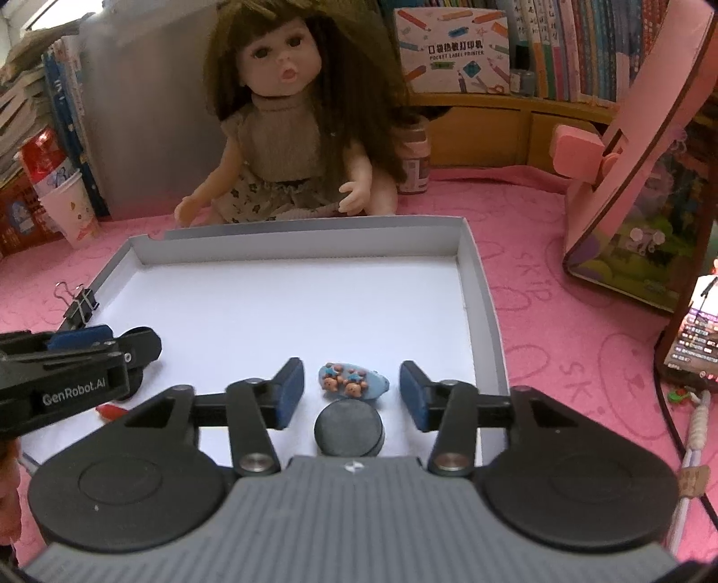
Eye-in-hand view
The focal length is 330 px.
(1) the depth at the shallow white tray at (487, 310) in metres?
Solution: 0.167 metres
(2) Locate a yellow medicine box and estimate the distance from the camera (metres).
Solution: Not in view
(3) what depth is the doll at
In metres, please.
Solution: 0.263 metres
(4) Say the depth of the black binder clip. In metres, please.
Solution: 0.207 metres
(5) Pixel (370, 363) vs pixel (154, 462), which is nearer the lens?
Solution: Pixel (154, 462)
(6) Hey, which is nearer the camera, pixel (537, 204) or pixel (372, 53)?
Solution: Pixel (372, 53)
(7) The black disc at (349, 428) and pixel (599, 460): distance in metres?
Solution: 0.120 metres
